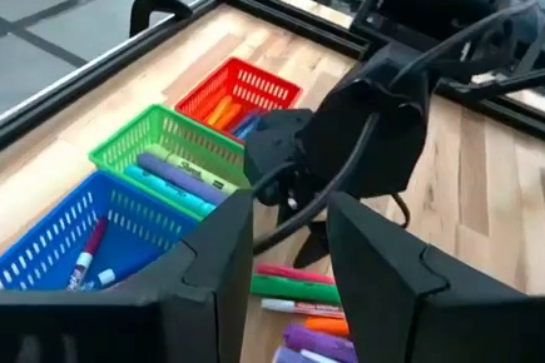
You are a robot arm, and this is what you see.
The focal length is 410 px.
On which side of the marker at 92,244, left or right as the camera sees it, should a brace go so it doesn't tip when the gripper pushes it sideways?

left

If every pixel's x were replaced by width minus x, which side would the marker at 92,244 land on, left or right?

right

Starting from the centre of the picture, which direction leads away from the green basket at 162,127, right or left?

right

